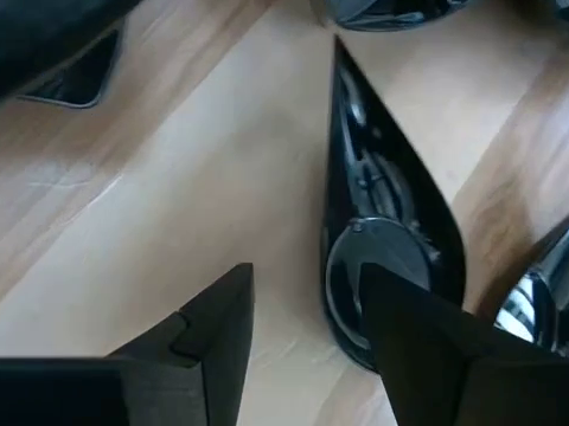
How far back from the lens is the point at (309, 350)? 4.2 inches
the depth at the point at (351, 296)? 4.3 inches
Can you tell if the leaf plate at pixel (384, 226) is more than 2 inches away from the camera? yep
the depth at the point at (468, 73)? 5.2 inches
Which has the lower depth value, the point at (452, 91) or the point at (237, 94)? the point at (237, 94)
